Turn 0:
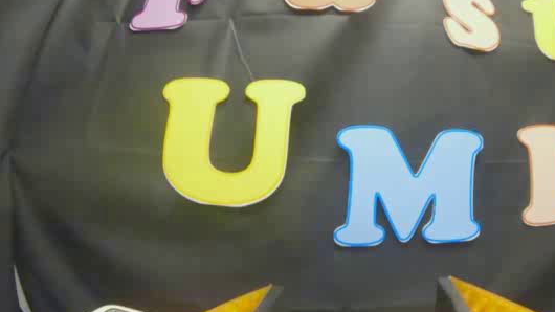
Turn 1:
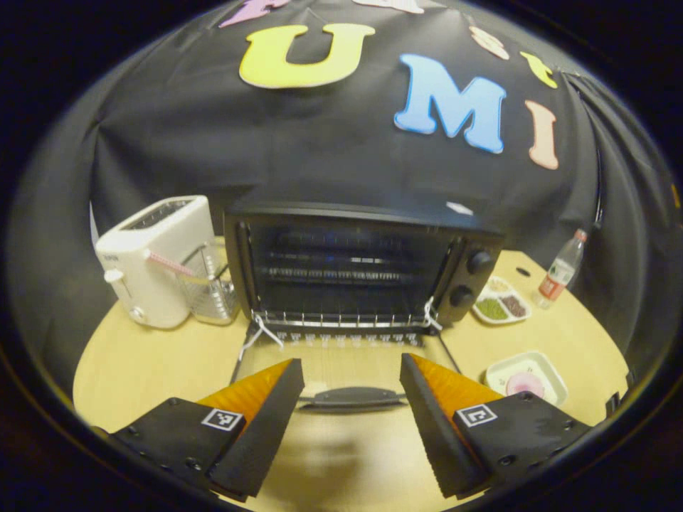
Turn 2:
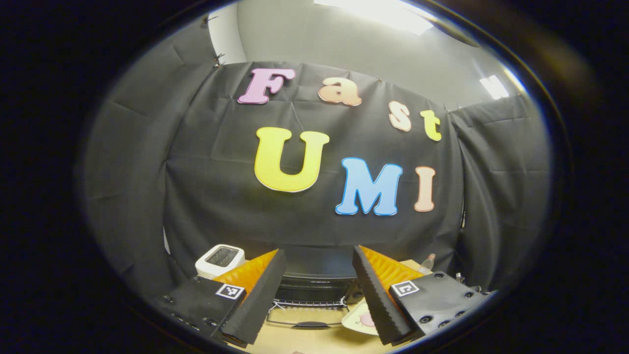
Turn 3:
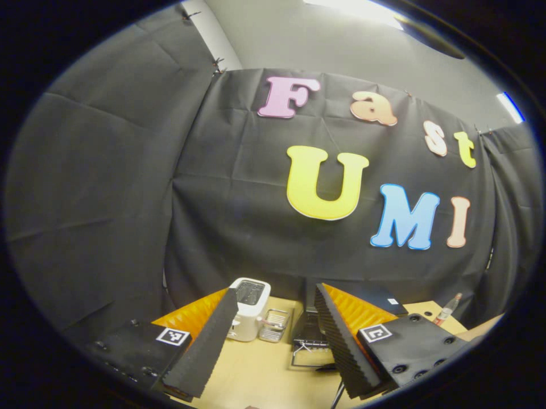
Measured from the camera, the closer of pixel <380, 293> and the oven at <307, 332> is the oven at <307, 332>.
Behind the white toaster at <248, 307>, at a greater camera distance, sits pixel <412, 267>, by 0.240 meters.
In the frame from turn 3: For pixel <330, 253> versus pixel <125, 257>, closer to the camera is pixel <125, 257>.
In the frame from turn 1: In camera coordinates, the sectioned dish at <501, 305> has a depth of 0.380 meters.
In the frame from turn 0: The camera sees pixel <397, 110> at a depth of 0.758 meters.
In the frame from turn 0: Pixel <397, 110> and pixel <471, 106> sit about 0.200 meters from each other.
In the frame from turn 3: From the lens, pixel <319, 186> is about 0.759 meters away.
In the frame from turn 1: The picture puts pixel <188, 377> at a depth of 0.211 meters.
